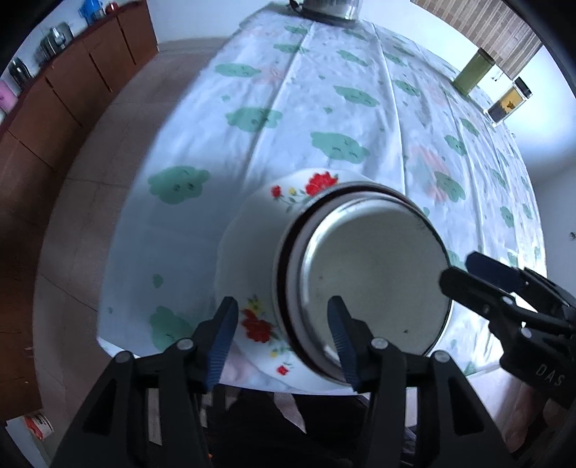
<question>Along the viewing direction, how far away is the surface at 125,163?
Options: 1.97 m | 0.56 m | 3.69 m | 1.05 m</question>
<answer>1.05 m</answer>
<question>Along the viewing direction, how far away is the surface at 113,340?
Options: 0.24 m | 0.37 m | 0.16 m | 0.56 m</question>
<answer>0.16 m</answer>
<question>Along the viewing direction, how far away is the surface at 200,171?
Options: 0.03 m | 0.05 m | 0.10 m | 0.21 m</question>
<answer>0.21 m</answer>
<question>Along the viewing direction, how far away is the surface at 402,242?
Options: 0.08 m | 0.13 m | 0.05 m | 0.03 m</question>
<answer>0.13 m</answer>
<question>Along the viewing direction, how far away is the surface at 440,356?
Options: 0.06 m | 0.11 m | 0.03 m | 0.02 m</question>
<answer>0.06 m</answer>
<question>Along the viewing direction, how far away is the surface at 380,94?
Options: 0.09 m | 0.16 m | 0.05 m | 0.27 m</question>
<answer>0.27 m</answer>
